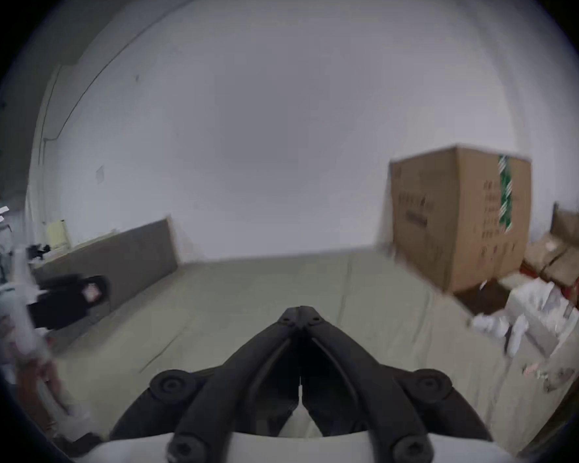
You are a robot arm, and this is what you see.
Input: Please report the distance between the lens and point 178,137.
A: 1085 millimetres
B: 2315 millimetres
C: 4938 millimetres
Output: A
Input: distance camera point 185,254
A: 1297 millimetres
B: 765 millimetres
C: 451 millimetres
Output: A
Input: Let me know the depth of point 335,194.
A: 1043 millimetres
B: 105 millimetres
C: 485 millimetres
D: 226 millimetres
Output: A
